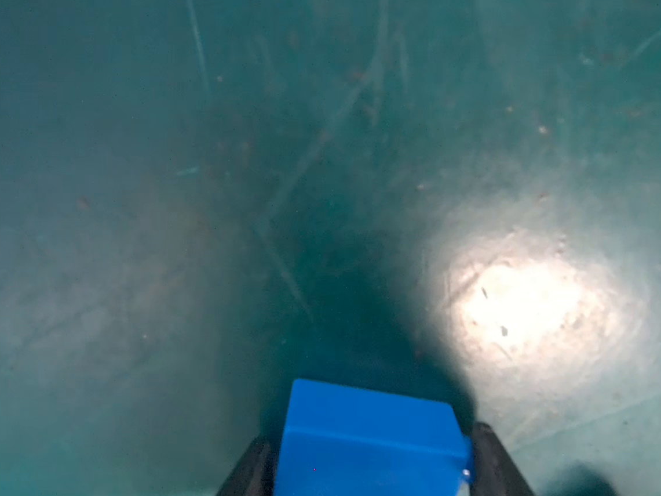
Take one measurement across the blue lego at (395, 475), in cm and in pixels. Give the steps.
Physical size ≈ 3.8 cm
Edge pixels: (278, 456), (459, 486)
Size in the image = √((459 − 278)² + (486 − 456)²) = 183 px
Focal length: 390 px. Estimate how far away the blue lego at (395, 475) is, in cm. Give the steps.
Distance from the camera = focal length × physical size / size in the image = 390 × 3.8 / 183 = 8.1 cm
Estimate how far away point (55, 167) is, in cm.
7.8
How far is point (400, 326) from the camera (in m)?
0.089
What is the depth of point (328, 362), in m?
0.091
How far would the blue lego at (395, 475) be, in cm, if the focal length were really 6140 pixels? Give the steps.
Distance from the camera = focal length × physical size / size in the image = 6140 × 3.8 / 183 = 127.5 cm
